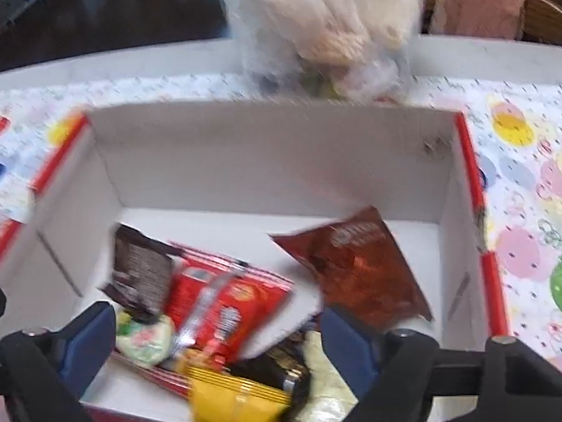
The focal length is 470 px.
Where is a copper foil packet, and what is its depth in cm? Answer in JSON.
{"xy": [355, 260], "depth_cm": 27.2}
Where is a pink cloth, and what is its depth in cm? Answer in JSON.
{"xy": [479, 2], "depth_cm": 63.8}
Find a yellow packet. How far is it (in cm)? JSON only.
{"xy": [228, 403], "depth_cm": 23.7}
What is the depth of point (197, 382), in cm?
24.8
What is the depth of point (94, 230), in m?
0.370
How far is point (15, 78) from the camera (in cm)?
68.5
